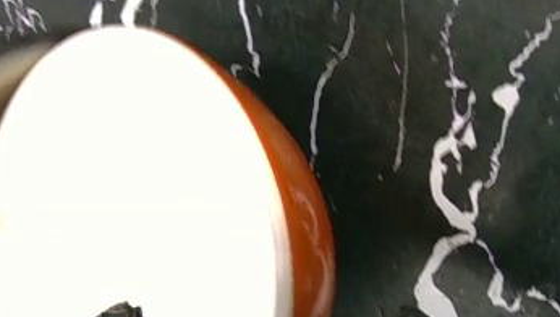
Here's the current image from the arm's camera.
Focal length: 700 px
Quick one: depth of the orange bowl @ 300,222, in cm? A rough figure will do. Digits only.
15
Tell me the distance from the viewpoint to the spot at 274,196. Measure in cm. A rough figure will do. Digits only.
14
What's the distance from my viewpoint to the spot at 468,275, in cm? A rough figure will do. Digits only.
21
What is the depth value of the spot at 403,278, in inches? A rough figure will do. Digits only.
9
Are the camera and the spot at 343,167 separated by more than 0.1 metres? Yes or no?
Yes.
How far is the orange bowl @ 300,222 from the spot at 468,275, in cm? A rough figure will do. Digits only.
9
